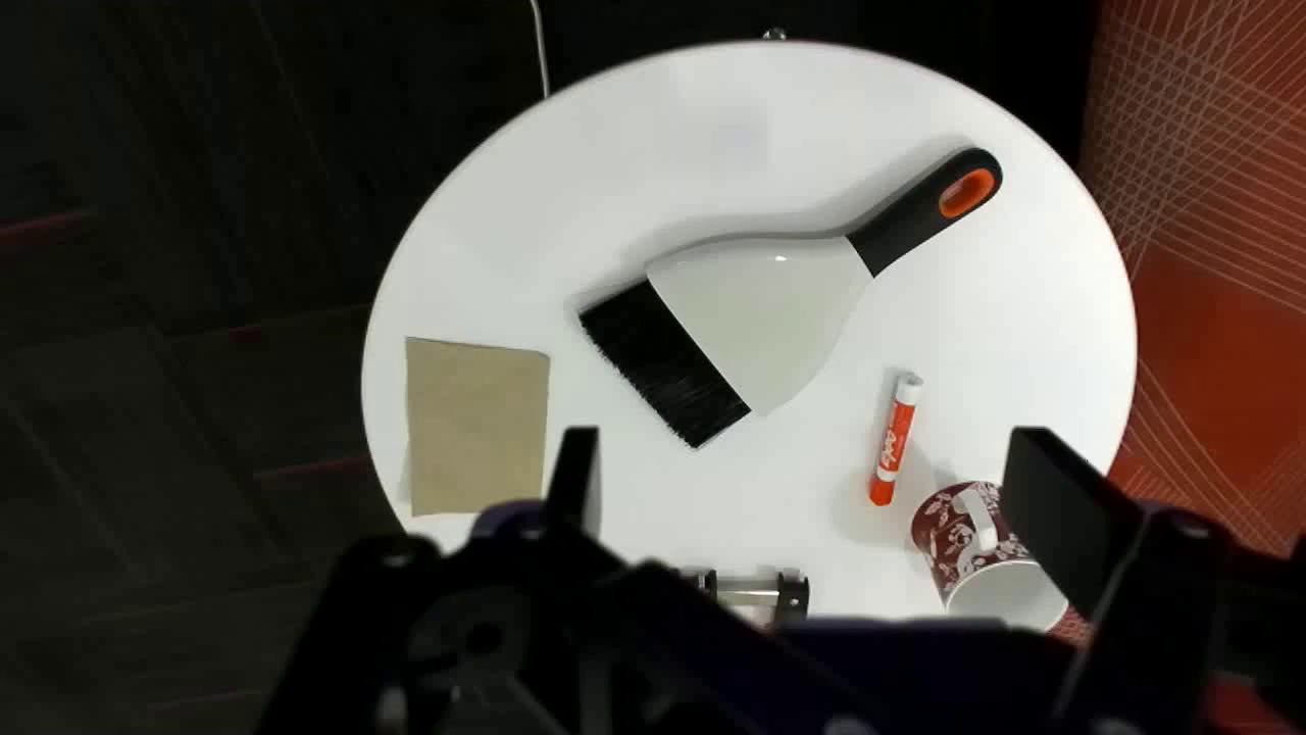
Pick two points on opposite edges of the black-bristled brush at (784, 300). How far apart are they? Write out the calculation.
Real span: about 26.5 cm
Opposite edges: (627, 378), (987, 200)
Apparent span = sqrt((987 - 627)^2 + (378 - 200)^2) = 402 px
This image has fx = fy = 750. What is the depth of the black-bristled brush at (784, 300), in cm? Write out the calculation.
Distance from the camera = focal length * real span / apparent span = 750 * 26.5 / 402 = 49.4 cm
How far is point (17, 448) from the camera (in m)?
1.485
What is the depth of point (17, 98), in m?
1.134
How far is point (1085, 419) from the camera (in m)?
0.594
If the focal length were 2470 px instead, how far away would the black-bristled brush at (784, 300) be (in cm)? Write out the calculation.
Distance from the camera = focal length * real span / apparent span = 2470 * 26.5 / 402 = 162.8 cm
